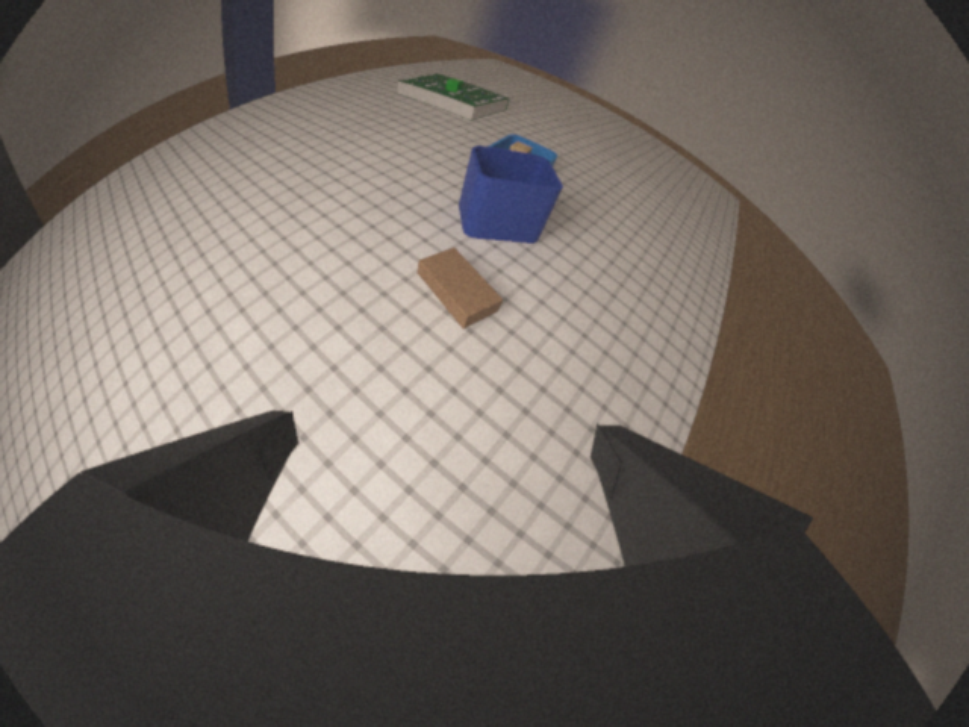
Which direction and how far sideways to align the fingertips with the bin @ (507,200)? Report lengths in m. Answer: right: 0.044
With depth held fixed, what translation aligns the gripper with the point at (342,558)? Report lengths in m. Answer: left: 0.092 and down: 0.156
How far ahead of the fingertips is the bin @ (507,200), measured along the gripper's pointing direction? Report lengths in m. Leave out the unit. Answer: 0.324
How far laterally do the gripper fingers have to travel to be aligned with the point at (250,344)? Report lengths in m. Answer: left: 0.206
